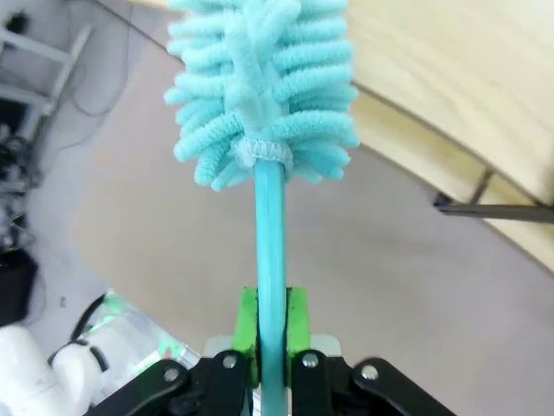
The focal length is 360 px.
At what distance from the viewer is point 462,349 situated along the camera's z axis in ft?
1.59

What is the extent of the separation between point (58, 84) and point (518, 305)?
226.4cm

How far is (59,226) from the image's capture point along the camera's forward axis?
1771mm

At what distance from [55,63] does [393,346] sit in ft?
7.59

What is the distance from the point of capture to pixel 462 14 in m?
0.17

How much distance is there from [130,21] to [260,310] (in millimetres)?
2009

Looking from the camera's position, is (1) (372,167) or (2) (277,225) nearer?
(2) (277,225)

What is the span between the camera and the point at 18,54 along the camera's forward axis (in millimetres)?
1899

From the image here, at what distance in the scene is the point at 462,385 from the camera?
0.48 m

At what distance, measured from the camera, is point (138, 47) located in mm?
1625

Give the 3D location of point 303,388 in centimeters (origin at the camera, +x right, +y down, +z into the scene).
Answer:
(0.8, 5.0, 8.9)

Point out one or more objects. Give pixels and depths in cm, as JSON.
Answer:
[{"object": "shelves", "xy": [467, 55], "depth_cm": 17.4}]

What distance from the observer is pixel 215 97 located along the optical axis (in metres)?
0.12

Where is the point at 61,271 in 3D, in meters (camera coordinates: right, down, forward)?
(-1.245, 0.363, 1.777)

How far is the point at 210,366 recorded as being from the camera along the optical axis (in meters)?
0.10

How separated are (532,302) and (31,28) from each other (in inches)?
114.85

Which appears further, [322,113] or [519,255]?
[519,255]

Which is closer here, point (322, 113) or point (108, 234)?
point (322, 113)
